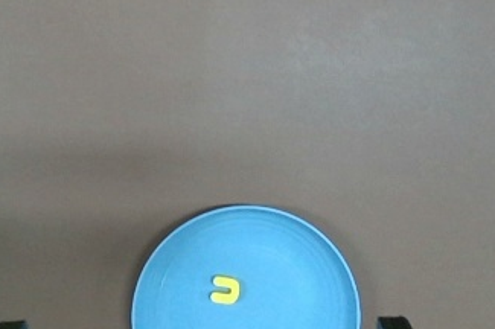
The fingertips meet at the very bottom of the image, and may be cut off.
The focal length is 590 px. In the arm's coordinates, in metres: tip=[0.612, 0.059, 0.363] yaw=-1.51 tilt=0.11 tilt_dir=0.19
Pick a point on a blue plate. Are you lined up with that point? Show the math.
Blue plate: at (245, 300)
Going straight down, the gripper lands at: (234, 176)
Error right in the picture ≈ 0.008 m
Error up in the picture ≈ -0.112 m
Picture right, in the arm's axes = (cos(yaw), sin(yaw)) = (cos(-1.51), sin(-1.51)) = (0.061, -0.998)
Picture up, in the arm's axes = (-sin(yaw), cos(yaw)) = (0.998, 0.061)
Move = error right × picture right + error up × picture up = 0.008 × (0.061, -0.998) + (-0.112) × (0.998, 0.061) = (-0.111, -0.015) m
Goal = tip + move = (0.612, 0.059) + (-0.111, -0.015) = (0.501, 0.044) m
Distance to move = √((-0.111)² + (-0.015)²) = 0.112 m
Lined up (within 0.02 m)? 0.112 ≥ 0.02, so no
